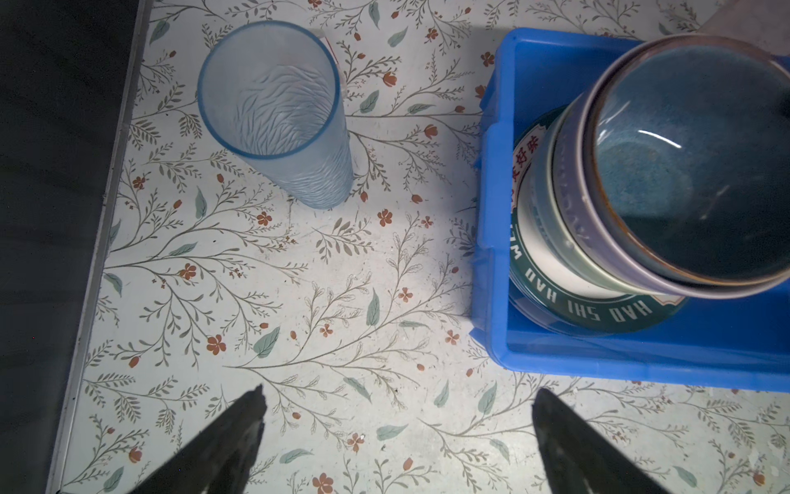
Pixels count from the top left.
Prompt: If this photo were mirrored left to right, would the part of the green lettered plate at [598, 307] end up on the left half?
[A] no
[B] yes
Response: [B] yes

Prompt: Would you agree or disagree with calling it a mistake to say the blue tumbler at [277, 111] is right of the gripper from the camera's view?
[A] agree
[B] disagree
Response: [A] agree

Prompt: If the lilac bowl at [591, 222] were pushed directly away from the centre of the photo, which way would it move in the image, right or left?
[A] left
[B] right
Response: [B] right

